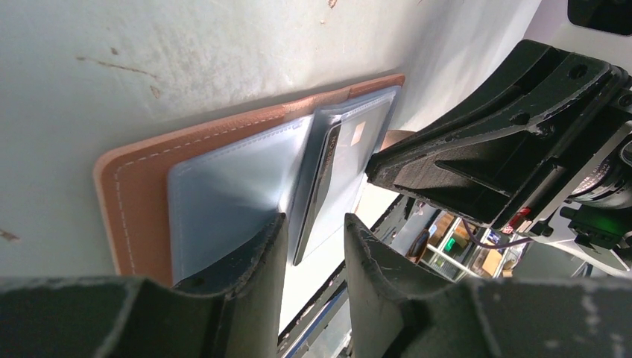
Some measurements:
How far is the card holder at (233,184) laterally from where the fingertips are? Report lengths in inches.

1.0 in to the left

